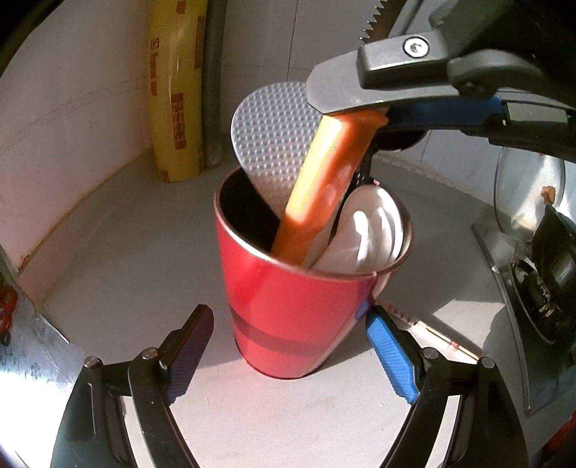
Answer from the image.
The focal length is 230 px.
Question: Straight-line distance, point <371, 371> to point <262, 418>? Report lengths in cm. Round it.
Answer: 12cm

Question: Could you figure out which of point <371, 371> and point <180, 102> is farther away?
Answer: point <180, 102>

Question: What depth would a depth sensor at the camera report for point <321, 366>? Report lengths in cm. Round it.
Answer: 19cm

